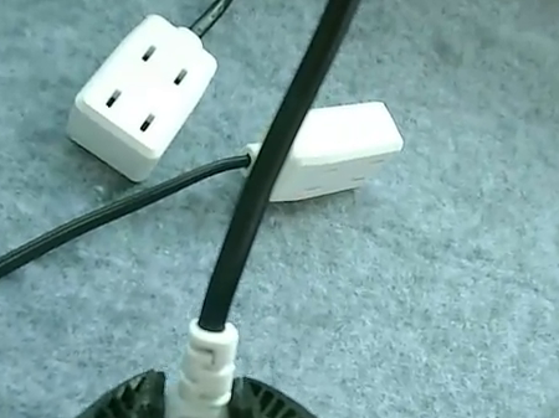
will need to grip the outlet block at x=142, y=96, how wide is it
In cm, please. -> 2.8 cm wide.
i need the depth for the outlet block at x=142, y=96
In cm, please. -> 16.7 cm.
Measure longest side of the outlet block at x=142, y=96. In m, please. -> I make the outlet block at x=142, y=96 about 0.050 m.
